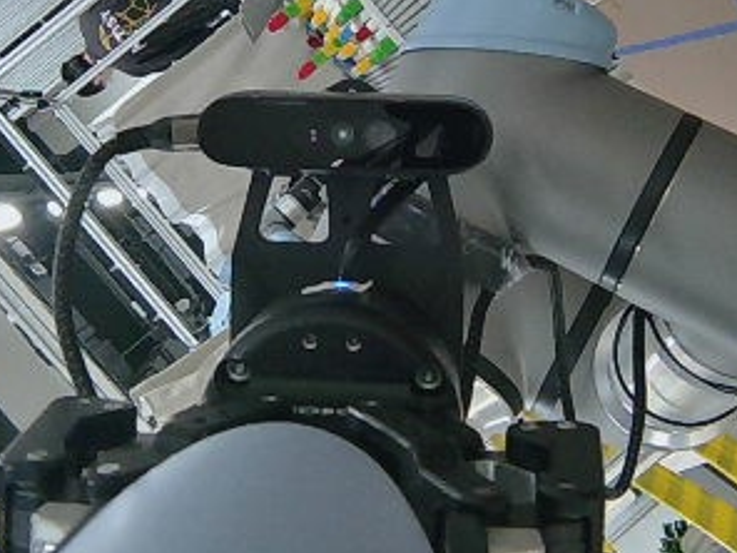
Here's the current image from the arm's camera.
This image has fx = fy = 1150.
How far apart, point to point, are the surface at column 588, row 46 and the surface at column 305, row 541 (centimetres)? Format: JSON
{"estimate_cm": 32.9}
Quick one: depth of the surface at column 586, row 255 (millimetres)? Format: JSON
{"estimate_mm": 452}
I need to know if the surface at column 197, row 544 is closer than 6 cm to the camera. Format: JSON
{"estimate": false}
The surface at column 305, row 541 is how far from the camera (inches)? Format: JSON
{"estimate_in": 6.1}
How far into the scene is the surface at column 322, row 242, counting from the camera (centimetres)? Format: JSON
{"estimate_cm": 36.2}
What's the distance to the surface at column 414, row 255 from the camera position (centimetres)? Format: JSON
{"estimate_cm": 35.9}
